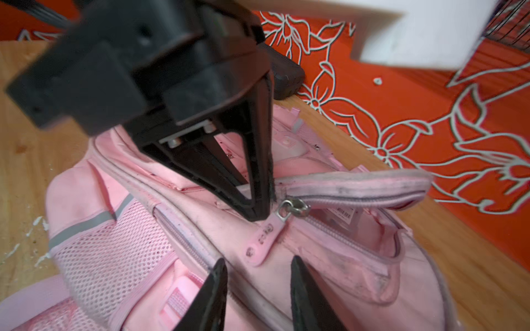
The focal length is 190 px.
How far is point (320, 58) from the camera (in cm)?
53.7
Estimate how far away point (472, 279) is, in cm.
32.0
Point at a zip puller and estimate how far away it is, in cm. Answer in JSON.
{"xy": [262, 240], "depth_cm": 10.4}
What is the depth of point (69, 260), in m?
0.142
